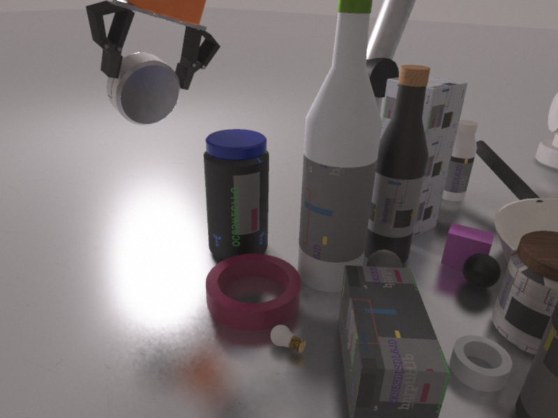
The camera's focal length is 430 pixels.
Prompt: How far from the camera would you say the ball at pixel <481, 270> is?
Response: approximately 47.7 cm

Prompt: How far from the camera would you say the bottle at pixel <340, 158> is?
Response: approximately 41.2 cm

Prompt: How far from the camera would you say pixel <340, 112> is?
Response: approximately 39.9 cm

Prompt: How far from the camera would you say the jar at pixel <236, 192> is?
Response: approximately 48.1 cm

